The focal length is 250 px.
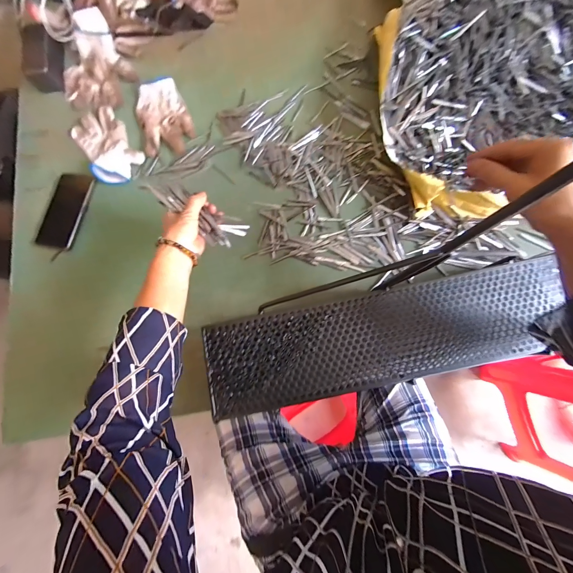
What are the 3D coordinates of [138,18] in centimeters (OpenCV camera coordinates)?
(-35.0, -63.3, 60.1)

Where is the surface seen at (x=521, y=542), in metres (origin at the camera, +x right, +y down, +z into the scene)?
(0.189, 0.206, 0.205)

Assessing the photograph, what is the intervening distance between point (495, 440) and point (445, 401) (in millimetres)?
223

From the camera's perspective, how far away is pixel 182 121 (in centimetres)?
54.7

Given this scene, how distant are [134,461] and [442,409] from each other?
1.153 m

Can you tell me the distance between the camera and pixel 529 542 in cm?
20.4

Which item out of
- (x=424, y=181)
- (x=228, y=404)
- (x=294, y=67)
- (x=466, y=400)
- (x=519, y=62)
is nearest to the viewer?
(x=228, y=404)

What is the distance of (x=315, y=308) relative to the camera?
1.329 feet

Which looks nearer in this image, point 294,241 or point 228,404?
point 228,404

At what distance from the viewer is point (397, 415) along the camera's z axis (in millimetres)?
487

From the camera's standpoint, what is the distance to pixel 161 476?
0.204 m

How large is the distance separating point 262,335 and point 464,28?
0.706 meters

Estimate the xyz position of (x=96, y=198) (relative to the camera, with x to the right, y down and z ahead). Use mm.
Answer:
(-390, -180, 523)

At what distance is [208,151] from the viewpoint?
0.544 m

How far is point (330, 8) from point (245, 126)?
0.407 m

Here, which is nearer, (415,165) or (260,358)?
(260,358)

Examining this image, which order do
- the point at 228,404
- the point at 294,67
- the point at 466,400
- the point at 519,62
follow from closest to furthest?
the point at 228,404, the point at 519,62, the point at 294,67, the point at 466,400

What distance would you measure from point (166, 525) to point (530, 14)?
3.109 ft

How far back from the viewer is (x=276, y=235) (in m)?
0.504

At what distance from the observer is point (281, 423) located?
1.716 feet

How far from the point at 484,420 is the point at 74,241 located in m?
1.443

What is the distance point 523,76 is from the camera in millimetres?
507

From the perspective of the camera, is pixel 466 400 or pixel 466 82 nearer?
pixel 466 82
